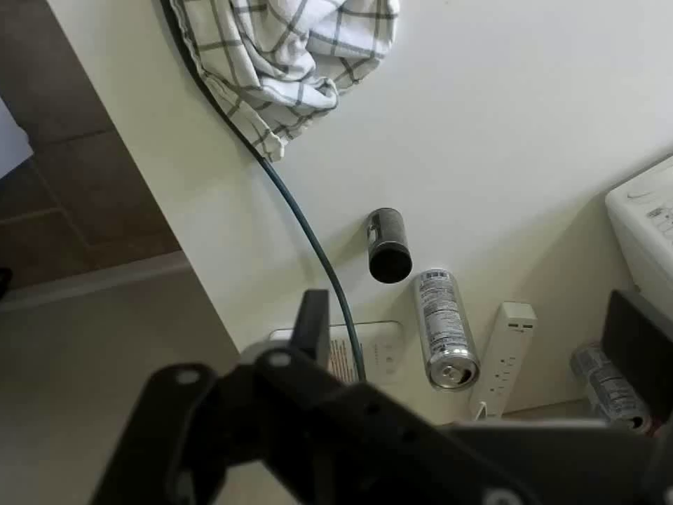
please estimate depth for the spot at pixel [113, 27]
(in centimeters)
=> 48.5 cm
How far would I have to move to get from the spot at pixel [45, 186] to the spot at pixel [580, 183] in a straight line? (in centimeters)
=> 158.2 cm
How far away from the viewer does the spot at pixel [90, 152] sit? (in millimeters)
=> 1557 mm
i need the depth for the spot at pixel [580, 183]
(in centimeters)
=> 55.3 cm
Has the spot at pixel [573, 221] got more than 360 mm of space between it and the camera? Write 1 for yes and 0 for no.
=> 1
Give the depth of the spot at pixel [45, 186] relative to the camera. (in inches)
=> 64.1 in
